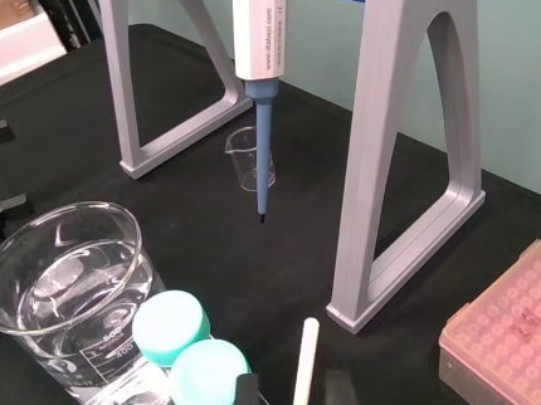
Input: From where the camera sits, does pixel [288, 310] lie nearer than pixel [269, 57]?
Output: no
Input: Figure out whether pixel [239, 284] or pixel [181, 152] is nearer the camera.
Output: pixel [239, 284]
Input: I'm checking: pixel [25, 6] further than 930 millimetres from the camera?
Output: yes
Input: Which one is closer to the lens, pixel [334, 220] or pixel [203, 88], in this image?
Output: pixel [334, 220]
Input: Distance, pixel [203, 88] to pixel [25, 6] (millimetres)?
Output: 1261 millimetres
